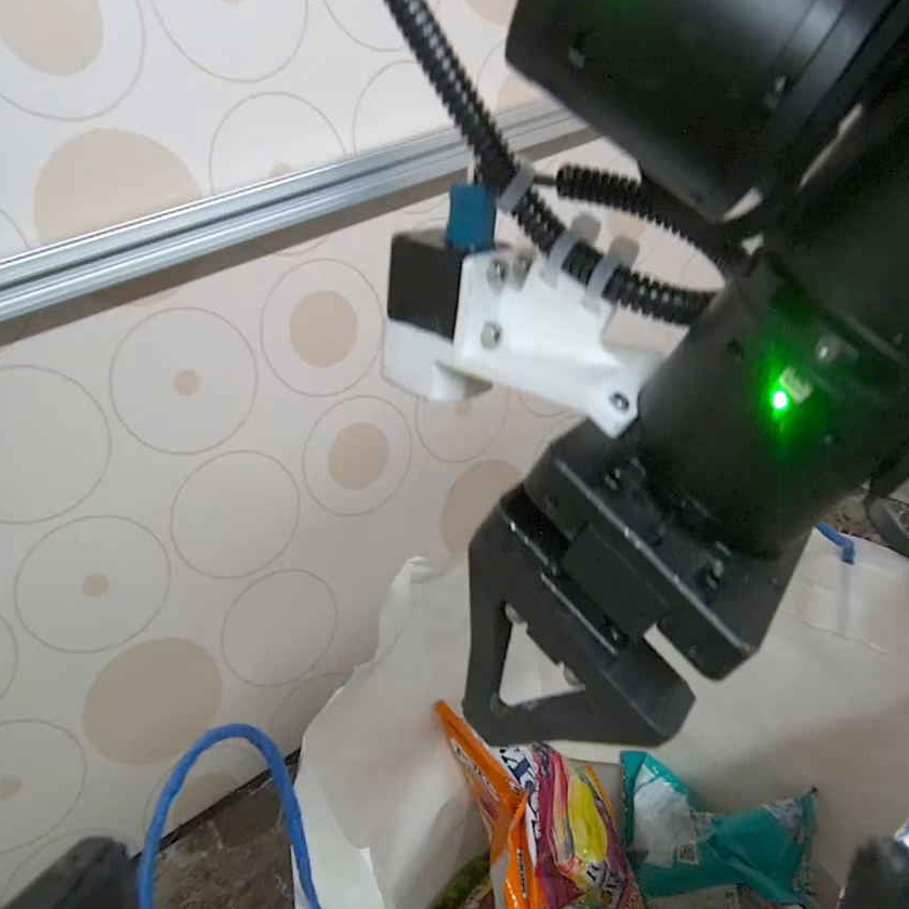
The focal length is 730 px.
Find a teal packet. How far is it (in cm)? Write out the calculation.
Pixel: (689, 848)
Edges: (622, 823), (812, 840)
Apparent size = √((812 - 622)² + (840 - 823)²) = 191 px
Actual size ≈ 11.2 cm
Depth = focal length × actual size / apparent size = 730 × 11.2 / 191 = 42.8 cm
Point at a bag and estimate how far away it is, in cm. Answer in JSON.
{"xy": [884, 709], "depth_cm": 34.8}
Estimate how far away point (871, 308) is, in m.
0.147
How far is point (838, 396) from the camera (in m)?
0.154
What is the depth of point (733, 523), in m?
0.176
